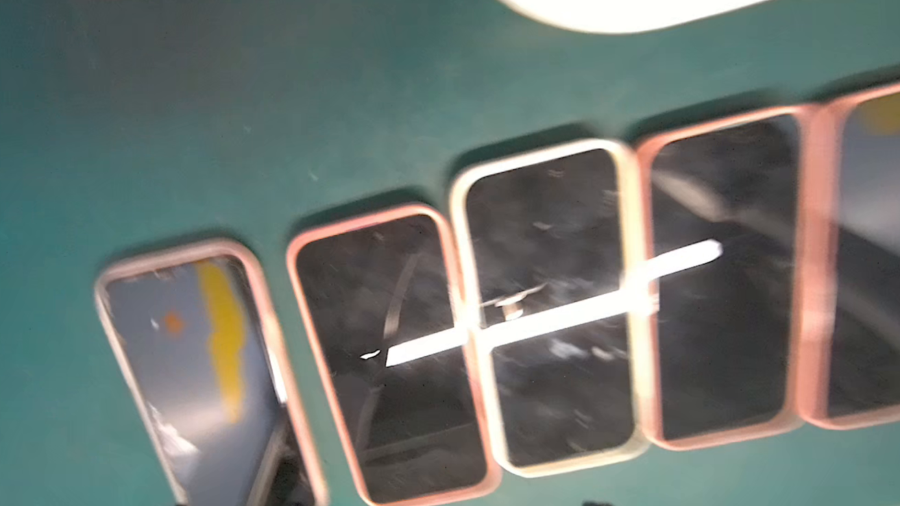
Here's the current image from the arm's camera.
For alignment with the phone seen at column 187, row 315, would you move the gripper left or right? The phone seen at column 187, row 315 lies to the gripper's left.
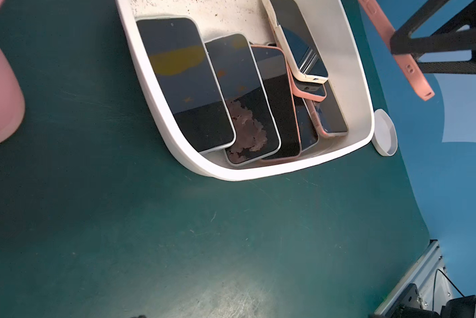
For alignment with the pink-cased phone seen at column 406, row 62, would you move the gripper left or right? The pink-cased phone seen at column 406, row 62 lies to the gripper's right.
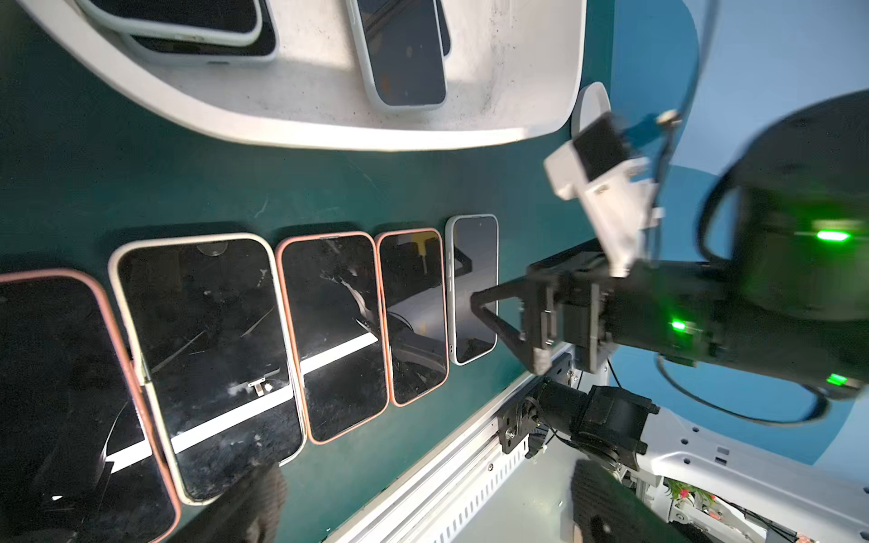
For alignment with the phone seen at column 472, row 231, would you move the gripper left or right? The phone seen at column 472, row 231 lies to the gripper's right.
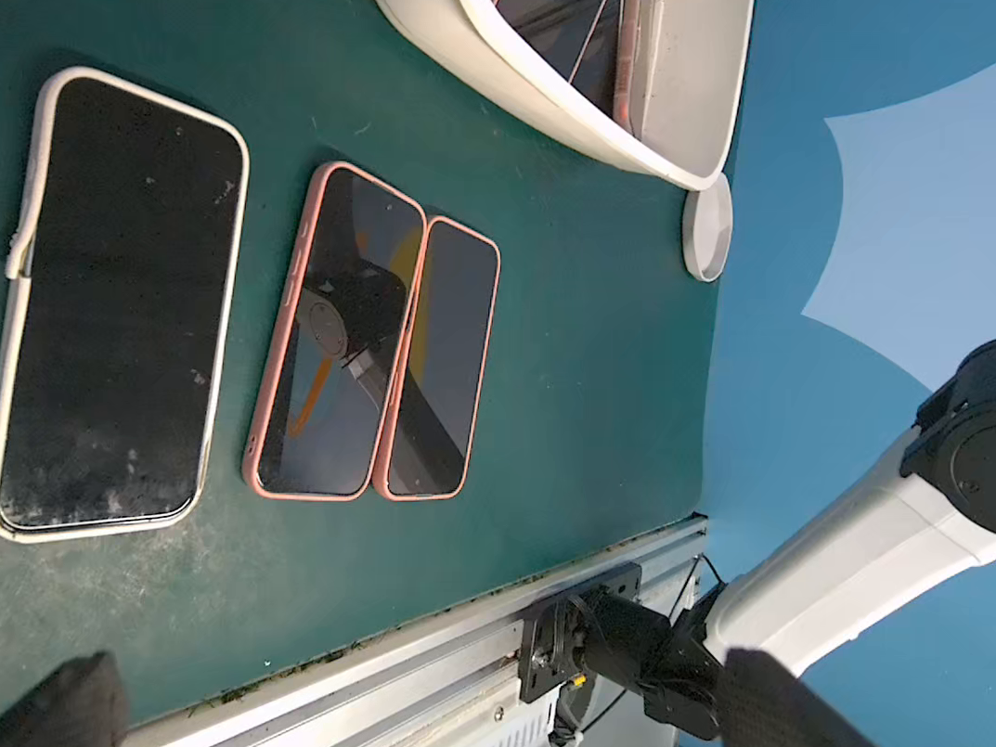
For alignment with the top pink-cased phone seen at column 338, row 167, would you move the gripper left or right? The top pink-cased phone seen at column 338, row 167 lies to the gripper's left.
